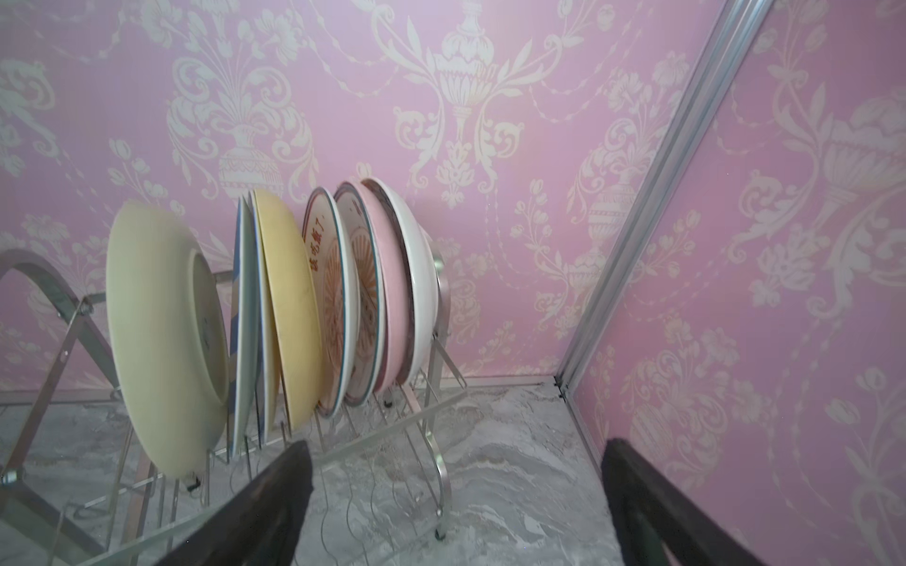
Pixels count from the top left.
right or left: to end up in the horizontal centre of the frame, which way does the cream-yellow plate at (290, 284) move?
right
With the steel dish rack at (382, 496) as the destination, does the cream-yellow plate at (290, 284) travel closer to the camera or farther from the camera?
farther
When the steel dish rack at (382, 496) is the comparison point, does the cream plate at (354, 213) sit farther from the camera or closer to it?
closer
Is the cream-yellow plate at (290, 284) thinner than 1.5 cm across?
No
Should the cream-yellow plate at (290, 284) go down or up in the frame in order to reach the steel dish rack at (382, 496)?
down
